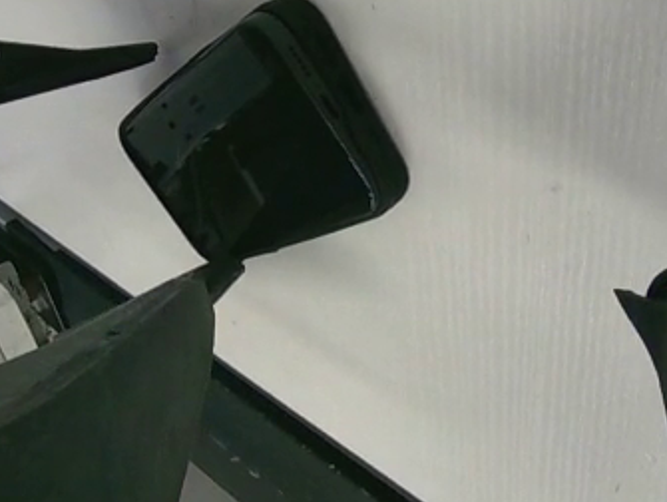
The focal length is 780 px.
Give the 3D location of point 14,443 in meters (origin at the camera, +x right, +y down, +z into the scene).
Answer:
(-0.032, 0.019, 0.085)

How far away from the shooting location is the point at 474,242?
233mm

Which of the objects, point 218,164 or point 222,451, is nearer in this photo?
point 218,164

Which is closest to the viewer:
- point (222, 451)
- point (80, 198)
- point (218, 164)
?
point (218, 164)

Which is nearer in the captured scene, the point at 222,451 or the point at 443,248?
the point at 443,248

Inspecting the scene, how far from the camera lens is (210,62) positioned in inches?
10.39

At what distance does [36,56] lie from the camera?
259 millimetres

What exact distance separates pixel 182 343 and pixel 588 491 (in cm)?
17.4

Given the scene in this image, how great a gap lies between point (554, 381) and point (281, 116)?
0.12 m

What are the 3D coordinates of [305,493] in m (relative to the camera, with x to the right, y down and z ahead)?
(-0.014, 0.138, 0.458)

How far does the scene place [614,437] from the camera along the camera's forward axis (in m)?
0.23

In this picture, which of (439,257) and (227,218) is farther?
(227,218)

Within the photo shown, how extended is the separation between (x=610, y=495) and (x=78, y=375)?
0.20 metres

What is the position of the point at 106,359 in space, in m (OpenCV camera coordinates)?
(-0.029, 0.014, 0.107)

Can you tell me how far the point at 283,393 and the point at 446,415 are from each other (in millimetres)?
126

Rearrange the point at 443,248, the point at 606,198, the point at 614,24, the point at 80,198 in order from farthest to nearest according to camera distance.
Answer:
the point at 80,198, the point at 443,248, the point at 606,198, the point at 614,24

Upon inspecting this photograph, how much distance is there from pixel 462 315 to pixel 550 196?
0.07 meters

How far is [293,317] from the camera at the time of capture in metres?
0.35

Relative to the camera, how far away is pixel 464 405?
0.28 metres

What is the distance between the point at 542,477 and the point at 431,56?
0.15m

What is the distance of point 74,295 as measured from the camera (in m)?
0.59

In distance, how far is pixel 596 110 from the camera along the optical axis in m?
0.18

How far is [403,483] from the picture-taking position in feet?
1.17
